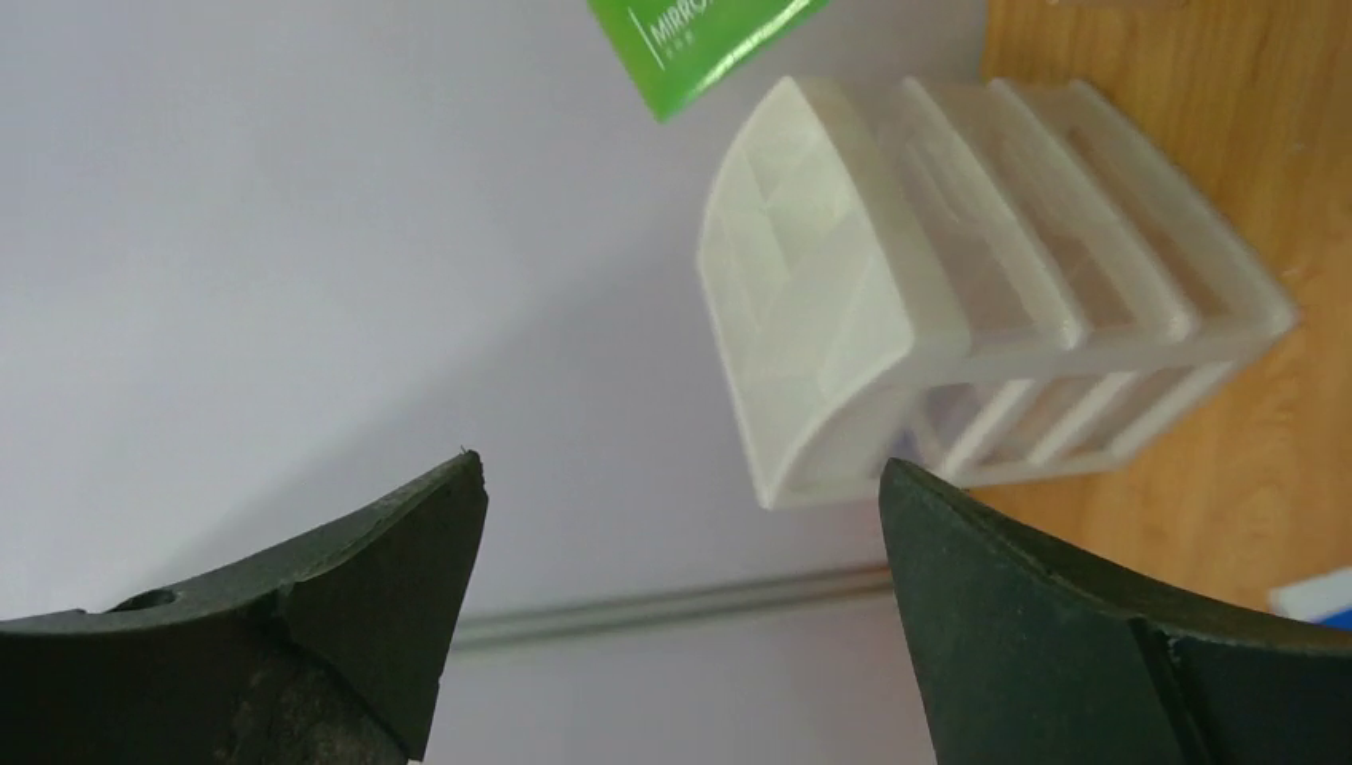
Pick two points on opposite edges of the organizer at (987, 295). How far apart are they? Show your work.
Real size ≈ 27.2 cm
Opposite edges: (972, 87), (1020, 481)
Apparent size = √((1020 - 972)² + (481 - 87)²) = 397 px
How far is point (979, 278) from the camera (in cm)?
35.8
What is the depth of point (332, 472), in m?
0.611
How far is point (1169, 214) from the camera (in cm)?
40.6
